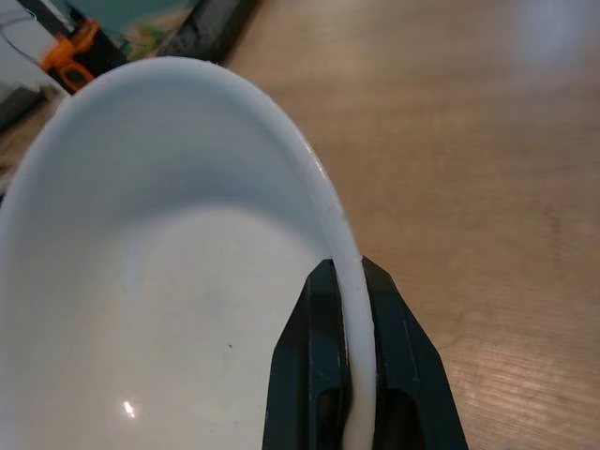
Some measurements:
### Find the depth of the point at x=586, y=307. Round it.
In camera coordinates, the point at x=586, y=307 has a depth of 13 cm.

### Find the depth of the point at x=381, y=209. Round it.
In camera coordinates, the point at x=381, y=209 has a depth of 19 cm.

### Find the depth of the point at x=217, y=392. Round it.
In camera coordinates, the point at x=217, y=392 has a depth of 12 cm.

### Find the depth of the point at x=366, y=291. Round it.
In camera coordinates, the point at x=366, y=291 has a depth of 7 cm.

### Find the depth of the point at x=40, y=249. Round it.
In camera coordinates, the point at x=40, y=249 has a depth of 13 cm.

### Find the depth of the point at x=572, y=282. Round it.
In camera coordinates, the point at x=572, y=282 has a depth of 14 cm.

